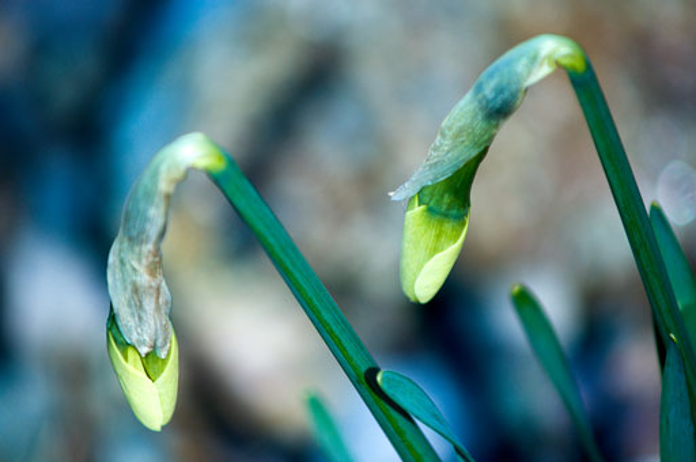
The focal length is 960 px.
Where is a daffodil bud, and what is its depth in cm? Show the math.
Location: (148, 286)
Opposite edges: (135, 413), (170, 144)
Span in pixels = √((170 − 135)² + (413 − 144)²) = 271 px
Real span ≈ 5.0 cm
Distance from the camera = focal length × real span ÷ span in pixels = 960 × 5.0 ÷ 271 = 17.7 cm
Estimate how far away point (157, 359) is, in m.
0.19
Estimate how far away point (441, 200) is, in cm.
18.5
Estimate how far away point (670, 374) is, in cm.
20.2
